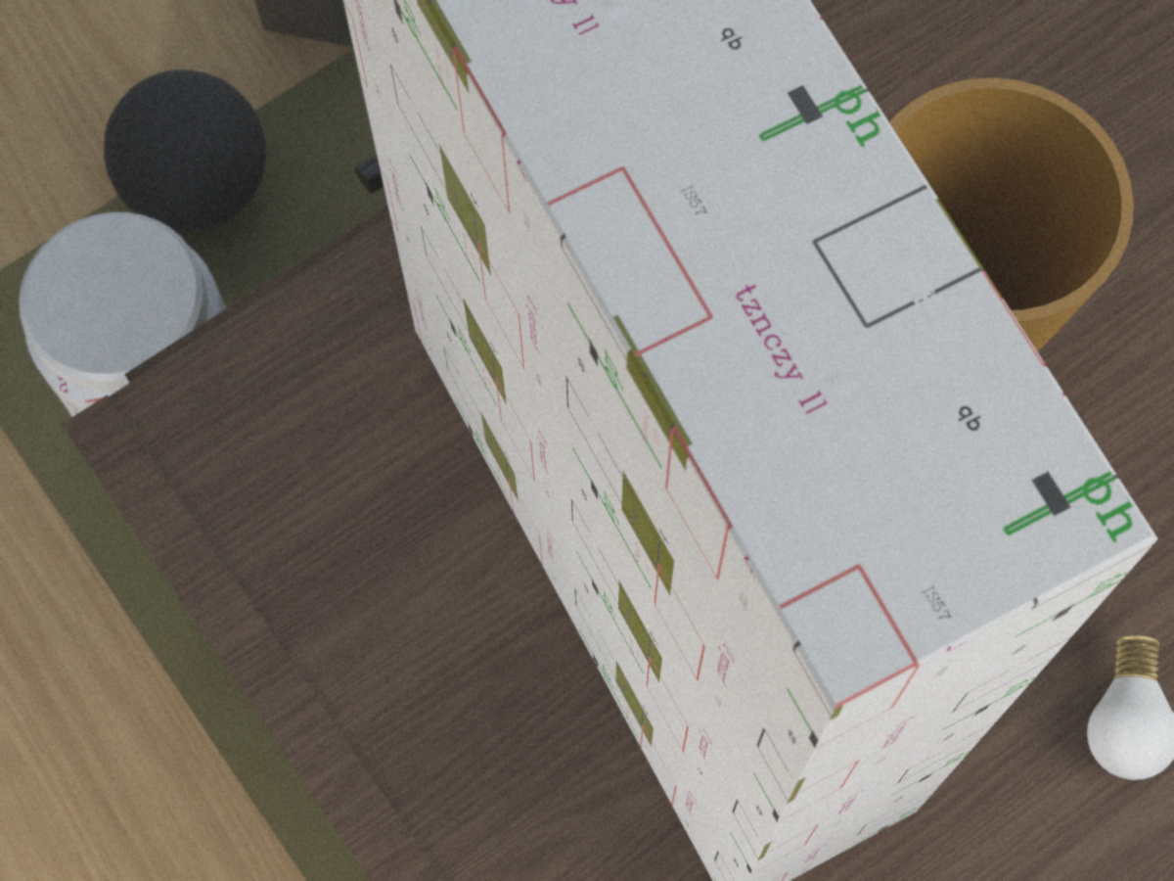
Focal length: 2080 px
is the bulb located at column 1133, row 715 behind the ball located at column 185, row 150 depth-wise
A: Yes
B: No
B
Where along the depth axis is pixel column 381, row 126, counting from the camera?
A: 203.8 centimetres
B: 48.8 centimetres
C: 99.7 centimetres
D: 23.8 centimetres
B
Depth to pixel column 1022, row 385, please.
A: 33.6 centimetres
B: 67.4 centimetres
A
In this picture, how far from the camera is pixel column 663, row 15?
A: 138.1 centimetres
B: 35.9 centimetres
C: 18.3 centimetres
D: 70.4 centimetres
B
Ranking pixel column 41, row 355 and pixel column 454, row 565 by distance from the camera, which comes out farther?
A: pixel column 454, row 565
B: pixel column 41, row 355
B
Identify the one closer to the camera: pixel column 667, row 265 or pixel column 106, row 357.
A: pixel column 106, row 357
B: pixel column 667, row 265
B
